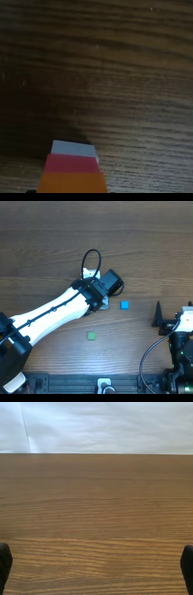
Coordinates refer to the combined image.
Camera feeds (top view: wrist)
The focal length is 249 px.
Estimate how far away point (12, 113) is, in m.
0.154
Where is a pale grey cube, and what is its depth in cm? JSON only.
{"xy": [74, 148], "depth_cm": 14.6}
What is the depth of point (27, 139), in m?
0.157
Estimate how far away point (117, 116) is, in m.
0.156
